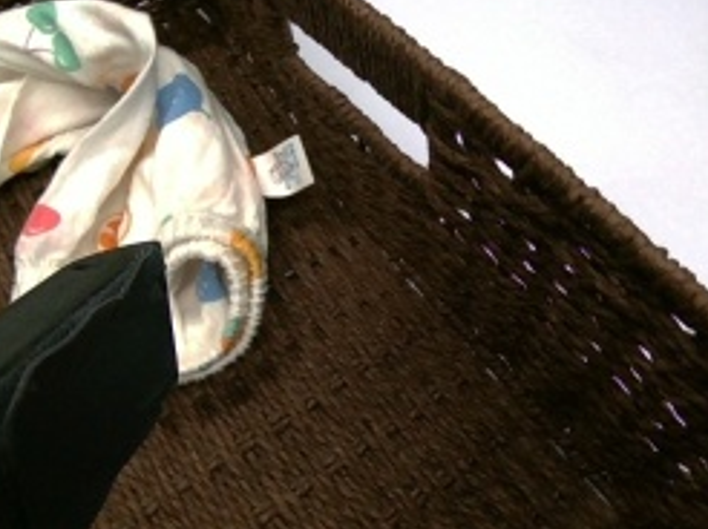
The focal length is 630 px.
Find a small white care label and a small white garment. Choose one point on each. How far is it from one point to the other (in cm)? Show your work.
Small white care label: at (283, 165), depth ≈ 25.6 cm
Small white garment: at (61, 84), depth ≈ 27.4 cm
Difference across the image ≈ 11.0 cm
Depth difference = 27.4 − 25.6 = 1.8 cm
Distance = √(difference across the image² + depth difference²) = √(11.0² + 1.8²) = 11.1 cm
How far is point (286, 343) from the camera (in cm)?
24.1
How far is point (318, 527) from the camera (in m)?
0.208
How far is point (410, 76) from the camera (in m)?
0.166
